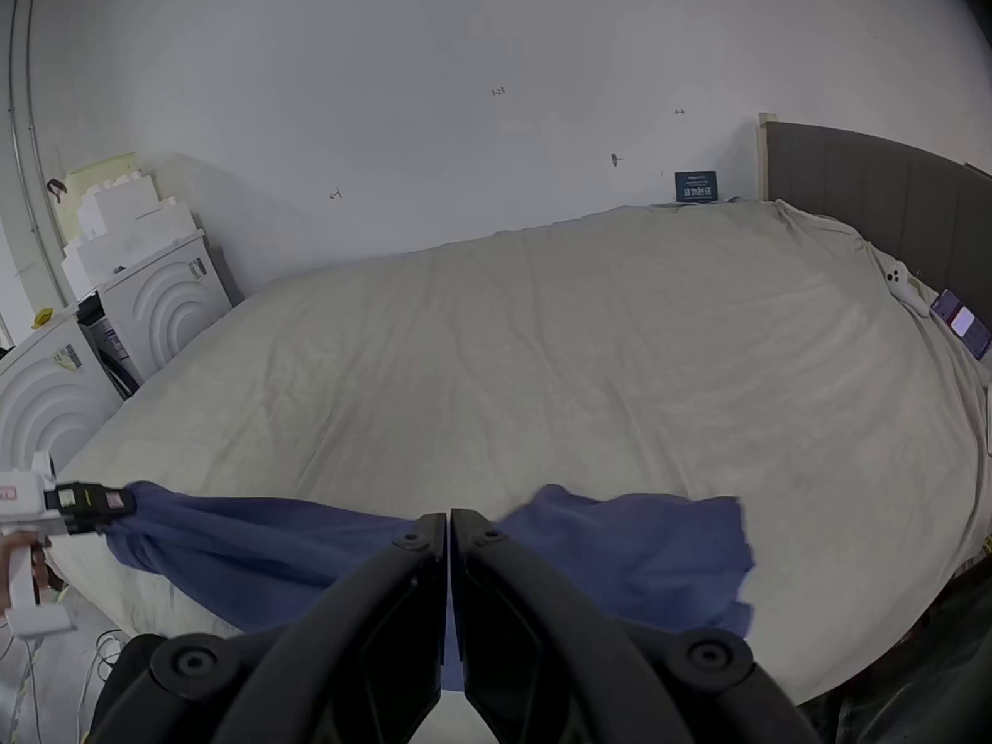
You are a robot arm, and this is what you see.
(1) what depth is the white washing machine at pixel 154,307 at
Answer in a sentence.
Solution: That's 95.2 centimeters.
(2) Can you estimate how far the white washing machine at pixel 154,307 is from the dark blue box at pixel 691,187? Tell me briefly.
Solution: 192.6 centimeters
